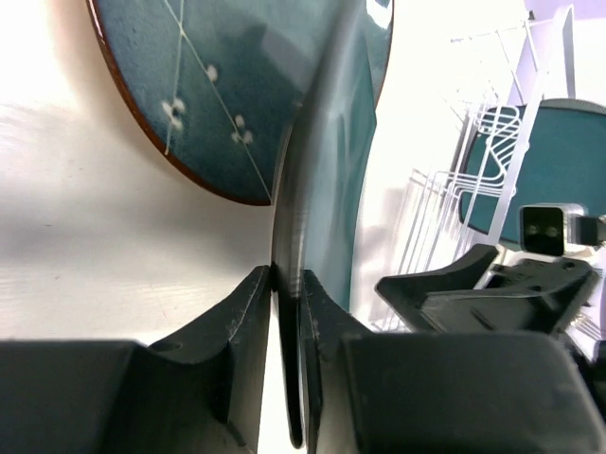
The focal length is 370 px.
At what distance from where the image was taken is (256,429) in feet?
0.355

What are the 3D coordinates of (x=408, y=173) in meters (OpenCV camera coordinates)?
(0.129, -0.070, 0.436)

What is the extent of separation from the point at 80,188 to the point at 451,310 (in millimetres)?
214

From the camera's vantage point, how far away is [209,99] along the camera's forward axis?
0.613ft

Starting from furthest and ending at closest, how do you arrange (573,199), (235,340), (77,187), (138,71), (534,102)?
(573,199) > (534,102) > (77,187) > (138,71) > (235,340)

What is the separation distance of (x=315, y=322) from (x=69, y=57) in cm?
15.4

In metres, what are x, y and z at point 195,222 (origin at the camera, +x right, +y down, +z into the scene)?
(-0.063, -0.006, 0.225)

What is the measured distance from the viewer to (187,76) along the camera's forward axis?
0.570 feet

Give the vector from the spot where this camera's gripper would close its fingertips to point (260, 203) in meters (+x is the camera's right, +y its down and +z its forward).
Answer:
(-0.017, -0.034, 0.067)

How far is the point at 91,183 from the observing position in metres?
0.174

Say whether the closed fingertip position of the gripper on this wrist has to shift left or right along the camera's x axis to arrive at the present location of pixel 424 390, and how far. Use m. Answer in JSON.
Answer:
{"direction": "right", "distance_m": 0.016}

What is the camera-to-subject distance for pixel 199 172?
0.588 ft

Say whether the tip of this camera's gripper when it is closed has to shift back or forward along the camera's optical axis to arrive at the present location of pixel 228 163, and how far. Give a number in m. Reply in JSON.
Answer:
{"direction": "forward", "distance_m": 0.048}

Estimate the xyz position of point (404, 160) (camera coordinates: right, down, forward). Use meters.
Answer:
(0.120, -0.082, 0.419)

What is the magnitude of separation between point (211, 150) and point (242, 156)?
0.023 meters

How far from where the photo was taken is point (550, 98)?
0.504 m

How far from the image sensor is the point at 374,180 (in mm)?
379

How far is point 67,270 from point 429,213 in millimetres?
450

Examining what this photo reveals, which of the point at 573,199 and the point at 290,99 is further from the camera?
the point at 573,199

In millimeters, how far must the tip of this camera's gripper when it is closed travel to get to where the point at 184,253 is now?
99

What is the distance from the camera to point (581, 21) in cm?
67.3

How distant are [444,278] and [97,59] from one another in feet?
0.865

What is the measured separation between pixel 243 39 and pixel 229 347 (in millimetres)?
178

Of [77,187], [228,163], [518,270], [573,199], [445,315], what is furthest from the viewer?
[573,199]

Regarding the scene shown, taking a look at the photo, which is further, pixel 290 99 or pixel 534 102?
pixel 534 102

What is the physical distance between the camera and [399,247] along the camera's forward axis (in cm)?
46.8

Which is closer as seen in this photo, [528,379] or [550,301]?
[528,379]
